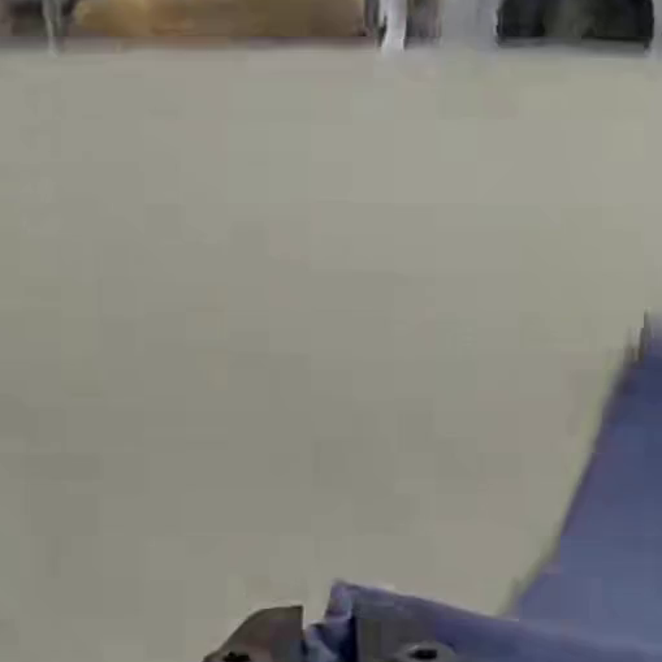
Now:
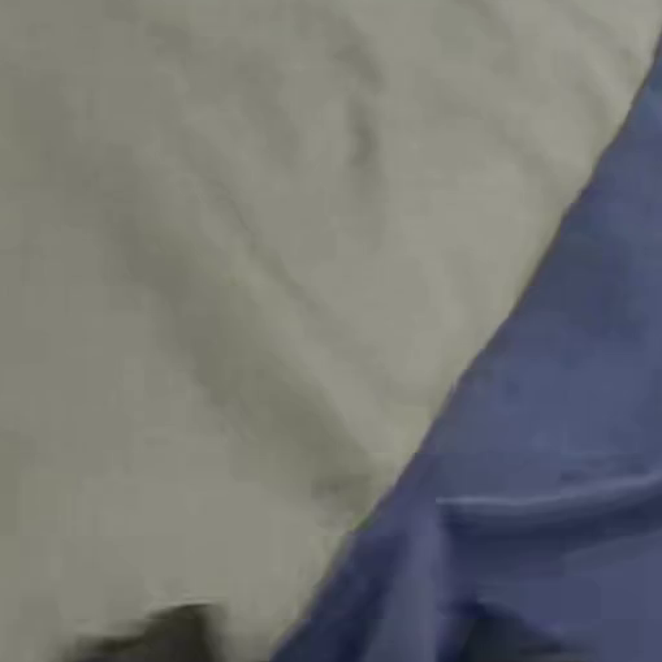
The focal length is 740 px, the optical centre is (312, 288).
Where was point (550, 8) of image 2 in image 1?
[464, 502]
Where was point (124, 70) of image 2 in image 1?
out of view
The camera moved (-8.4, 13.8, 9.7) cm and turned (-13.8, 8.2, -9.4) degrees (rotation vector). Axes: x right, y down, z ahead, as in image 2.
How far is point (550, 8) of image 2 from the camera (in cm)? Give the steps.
Same point in image 1: (464, 502)
Lens distortion: too large to triangulate
Estimated depth: about 27.5 cm
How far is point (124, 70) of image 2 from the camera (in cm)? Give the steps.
Same point in image 1: out of view, so can't triangulate
Estimated depth: about 18.8 cm
